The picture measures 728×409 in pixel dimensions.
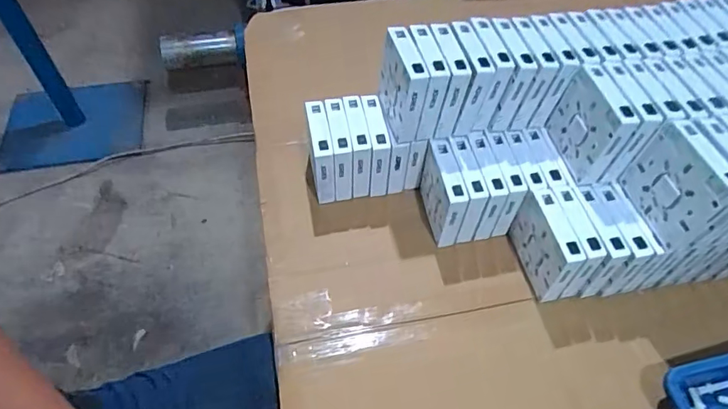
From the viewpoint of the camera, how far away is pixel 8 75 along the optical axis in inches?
63.46

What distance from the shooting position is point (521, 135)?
547 mm

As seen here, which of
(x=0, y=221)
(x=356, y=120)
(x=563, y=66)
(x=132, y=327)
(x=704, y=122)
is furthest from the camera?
(x=0, y=221)

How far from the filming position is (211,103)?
1.807 m

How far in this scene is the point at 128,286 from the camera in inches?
52.39

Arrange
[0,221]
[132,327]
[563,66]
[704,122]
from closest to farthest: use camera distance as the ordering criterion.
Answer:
[704,122]
[563,66]
[132,327]
[0,221]

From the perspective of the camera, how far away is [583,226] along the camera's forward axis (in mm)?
473

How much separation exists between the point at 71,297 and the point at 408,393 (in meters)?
1.158

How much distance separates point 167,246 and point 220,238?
0.489 feet

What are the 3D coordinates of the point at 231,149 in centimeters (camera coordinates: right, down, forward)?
(-43.7, -18.2, 161.8)

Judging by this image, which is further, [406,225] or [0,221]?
[0,221]

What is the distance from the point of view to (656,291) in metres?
0.525

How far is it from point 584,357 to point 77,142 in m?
1.666

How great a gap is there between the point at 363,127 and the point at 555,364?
1.027 ft

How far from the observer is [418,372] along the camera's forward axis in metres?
0.475

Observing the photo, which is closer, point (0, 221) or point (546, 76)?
point (546, 76)

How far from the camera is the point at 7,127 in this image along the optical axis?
1.606 meters

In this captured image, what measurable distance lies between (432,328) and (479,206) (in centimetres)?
13.4

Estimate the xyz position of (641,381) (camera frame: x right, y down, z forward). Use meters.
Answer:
(0.265, 0.170, 0.468)

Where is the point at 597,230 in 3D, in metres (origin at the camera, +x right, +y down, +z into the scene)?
(0.224, 0.025, 0.469)

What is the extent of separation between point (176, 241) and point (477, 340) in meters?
1.145

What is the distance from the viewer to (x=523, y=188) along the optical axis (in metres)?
0.503

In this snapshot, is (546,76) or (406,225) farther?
(406,225)
